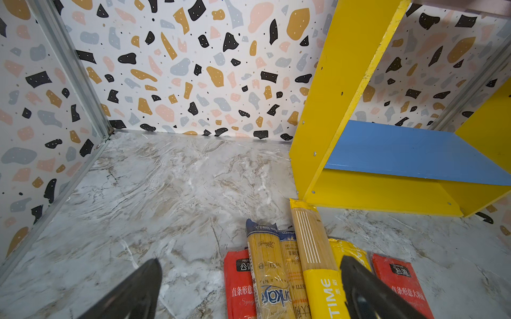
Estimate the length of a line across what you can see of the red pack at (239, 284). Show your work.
Actual size ≈ 4.7 cm
Endpoints: (225, 286), (252, 284)
Size in pixels = √((252 − 225)² + (286 − 284)²) = 27 px
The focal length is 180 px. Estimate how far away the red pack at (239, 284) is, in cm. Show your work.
Distance = focal length × actual size ÷ size in pixels = 180 × 4.7 ÷ 27 = 31.3 cm
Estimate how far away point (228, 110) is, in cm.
60.8
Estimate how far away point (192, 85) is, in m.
0.54
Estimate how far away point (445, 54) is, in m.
0.53
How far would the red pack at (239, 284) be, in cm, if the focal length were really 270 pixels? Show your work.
Distance = focal length × actual size ÷ size in pixels = 270 × 4.7 ÷ 27 = 47.0 cm
